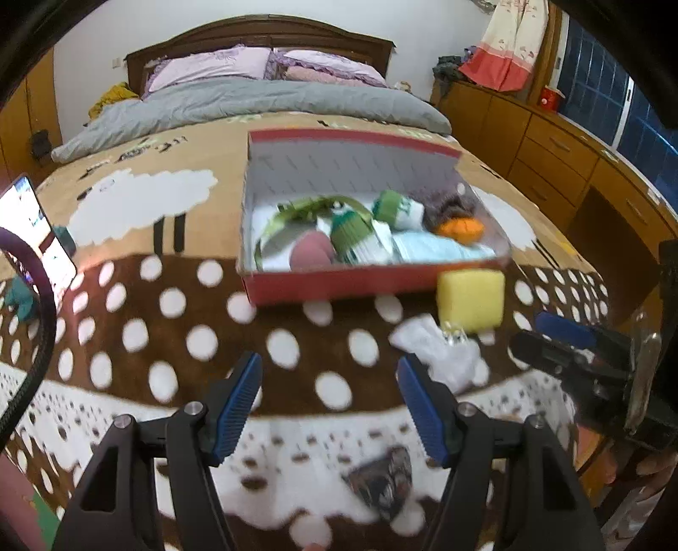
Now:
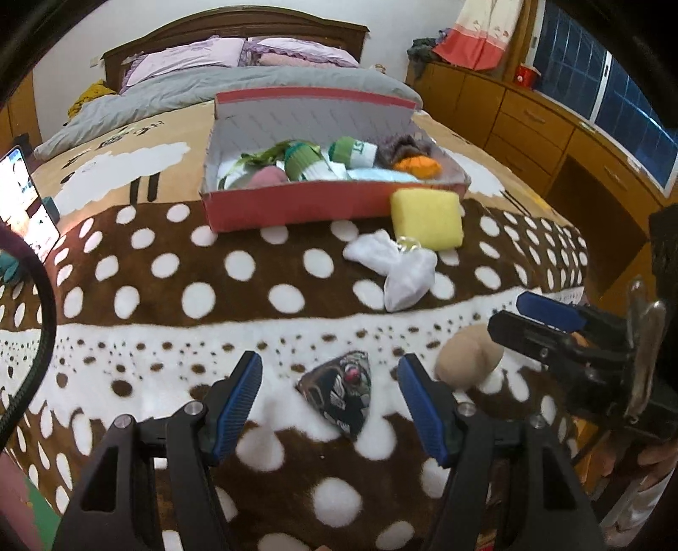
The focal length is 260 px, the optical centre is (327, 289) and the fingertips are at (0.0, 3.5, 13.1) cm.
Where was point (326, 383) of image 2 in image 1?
[376, 487]
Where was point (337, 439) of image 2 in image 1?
[377, 522]
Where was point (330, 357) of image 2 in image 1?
[375, 452]
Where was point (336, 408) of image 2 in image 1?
[382, 504]
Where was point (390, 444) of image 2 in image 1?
[419, 523]
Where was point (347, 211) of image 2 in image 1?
[393, 288]
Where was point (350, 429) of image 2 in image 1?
[390, 516]
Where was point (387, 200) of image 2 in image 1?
[434, 278]
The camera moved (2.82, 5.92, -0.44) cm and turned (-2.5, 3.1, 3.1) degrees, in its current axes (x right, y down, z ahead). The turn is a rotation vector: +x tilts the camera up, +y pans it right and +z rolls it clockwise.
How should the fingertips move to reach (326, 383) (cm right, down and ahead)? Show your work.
In image 1: (376, 487)
Lens distortion: too large to triangulate
Depth by eye ~ 12.8 cm
Right of the camera ~ 0.0 cm
Down from the camera ~ 4.8 cm
From the fingertips = (right, down, depth) - fingertips = (0.0, 4.8, 12.8) - (0.0, 3.5, 13.1) = (0.0, 1.3, -0.3) cm
Between the fingers? maybe
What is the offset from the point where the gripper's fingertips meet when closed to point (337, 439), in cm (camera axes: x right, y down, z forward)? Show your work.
In image 1: (377, 522)
Lens distortion: too large to triangulate
Depth by eye ~ 13.0 cm
Right of the camera ~ 0.5 cm
Down from the camera ~ 8.5 cm
From the fingertips = (right, down, depth) - fingertips = (0.5, 8.5, 13.0) - (0.0, 3.5, 13.1) = (0.5, 5.0, -0.1) cm
Between the fingers? no
